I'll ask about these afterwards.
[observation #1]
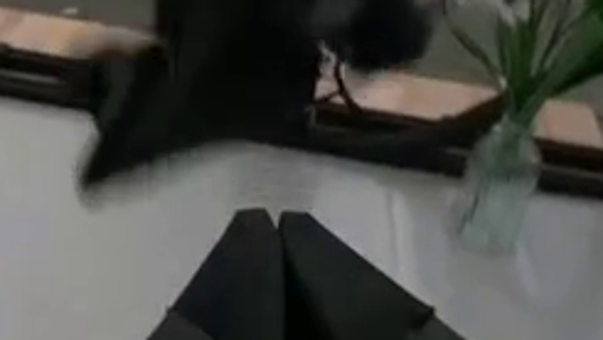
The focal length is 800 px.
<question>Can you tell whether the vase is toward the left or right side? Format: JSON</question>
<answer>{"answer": "right"}</answer>
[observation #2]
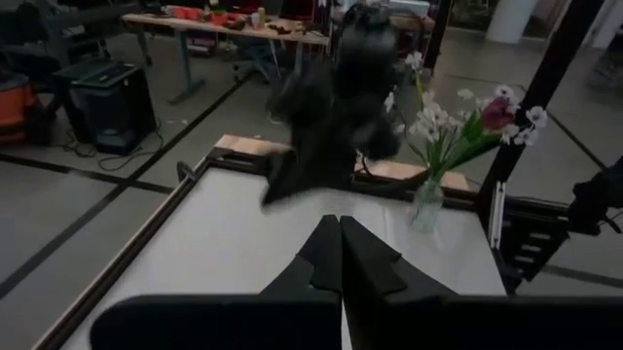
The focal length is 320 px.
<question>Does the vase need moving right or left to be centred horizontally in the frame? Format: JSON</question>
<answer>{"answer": "left"}</answer>
